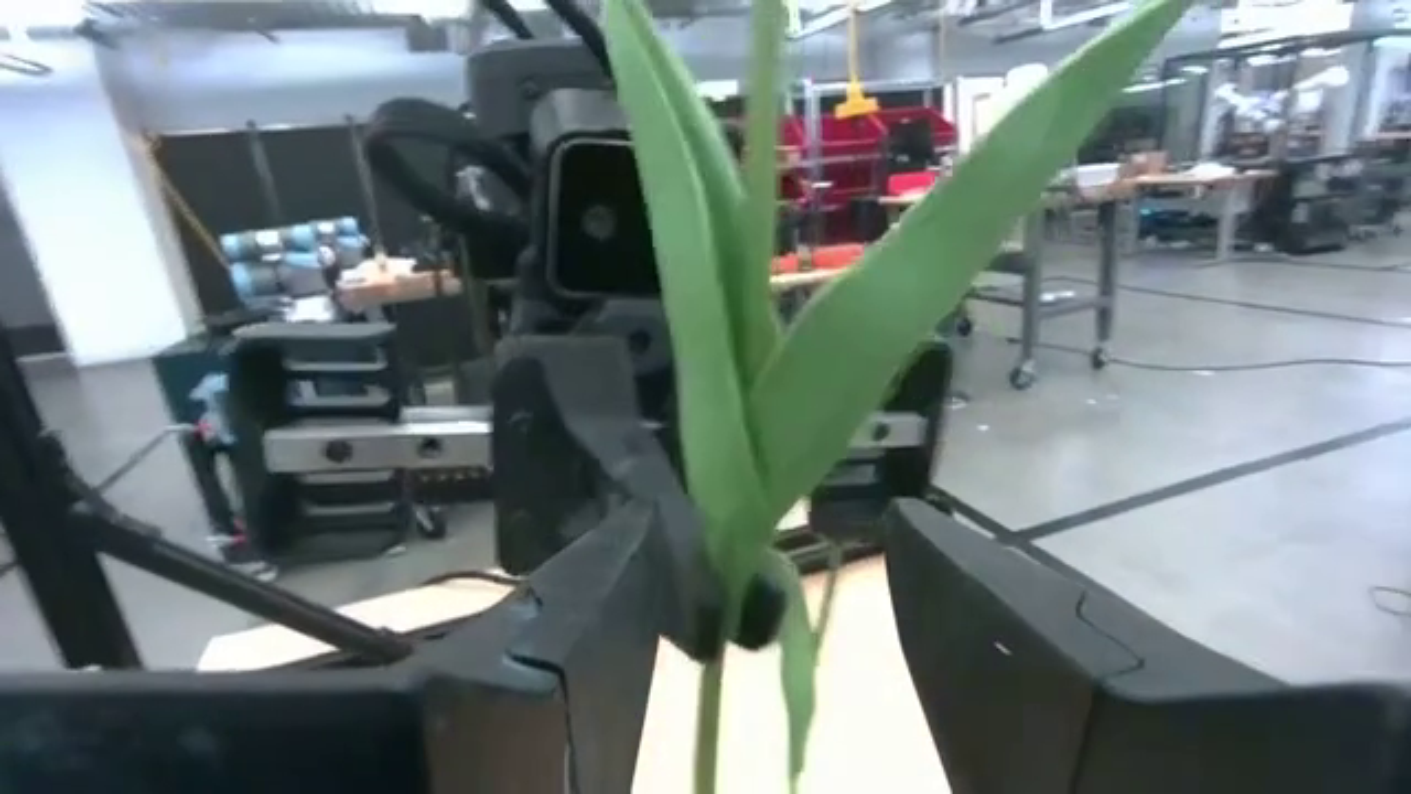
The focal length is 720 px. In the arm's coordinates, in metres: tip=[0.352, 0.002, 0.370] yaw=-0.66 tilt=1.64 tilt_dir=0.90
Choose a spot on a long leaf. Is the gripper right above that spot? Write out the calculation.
Long leaf: at (865, 323)
Going straight down, the gripper lands at: (780, 540)
Offset right in the picture ≈ 0.016 m
Offset up in the picture ≈ 0.004 m
Picture right, in the arm's axes = (cos(yaw), sin(yaw)) = (cos(-0.66), sin(-0.66)) = (0.790, -0.613)
Picture up, in the arm's axes = (-sin(yaw), cos(yaw)) = (0.613, 0.790)
Move = offset right × picture right + offset up × picture up = 0.016 × (0.790, -0.613) + 0.004 × (0.613, 0.790) = (0.015, -0.007) m
Target = tip + move = (0.352, 0.002) + (0.015, -0.007) = (0.367, -0.005) m
Distance to move = √(0.015² + (-0.007)²) = 0.017 m
Lined up (within 0.02 m)? 0.017 < 0.02, so yes
